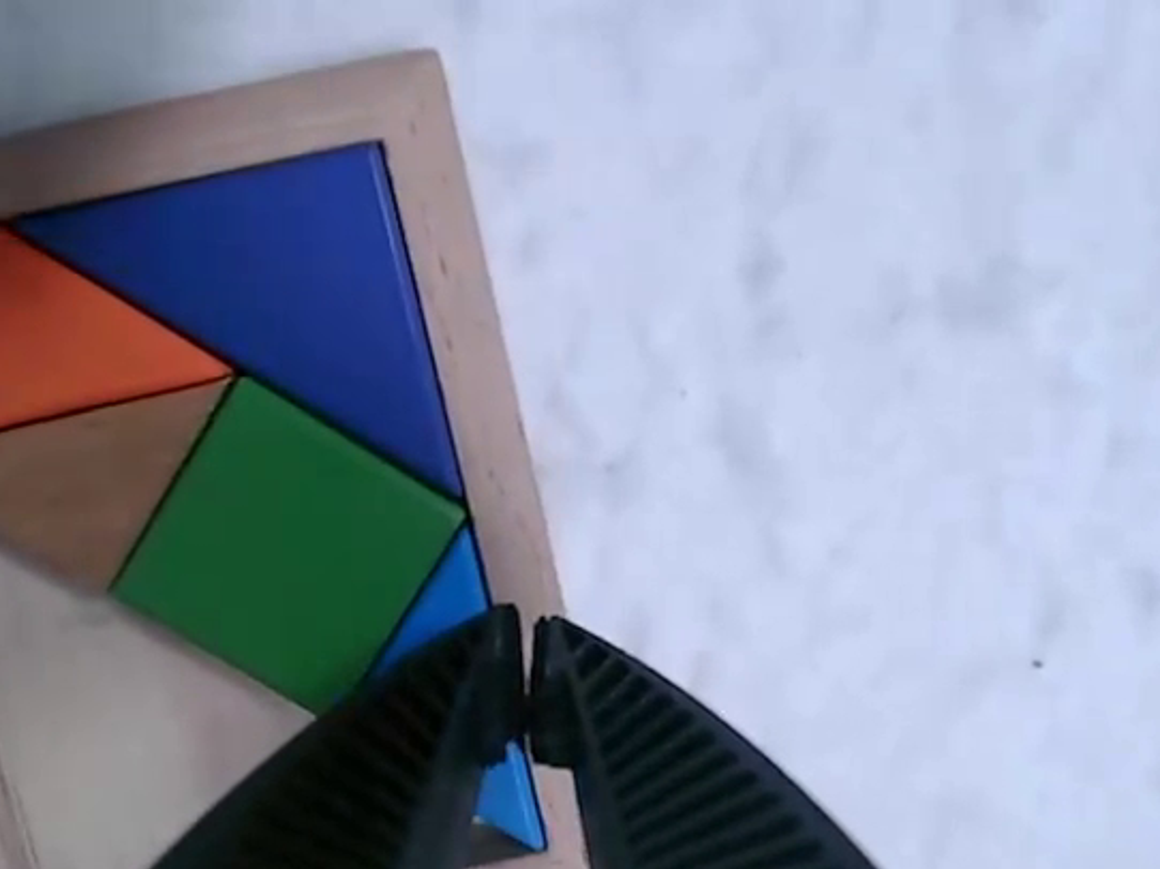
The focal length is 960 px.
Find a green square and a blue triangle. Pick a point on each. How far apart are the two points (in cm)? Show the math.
Green square: pixel (287, 538), depth ≈ 13.7 cm
Blue triangle: pixel (268, 268), depth ≈ 13.2 cm
Difference in the image plane ≈ 3.7 cm
Depth difference = 13.7 − 13.2 = 0.5 cm
Straight-line distance = √(difference in the image plane² + depth difference²) = √(3.7² + 0.5²) = 3.7 cm
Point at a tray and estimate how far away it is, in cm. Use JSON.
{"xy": [482, 429], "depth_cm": 13.8}
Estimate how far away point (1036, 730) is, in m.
0.152
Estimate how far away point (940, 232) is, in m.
0.144
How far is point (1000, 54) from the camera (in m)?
0.142
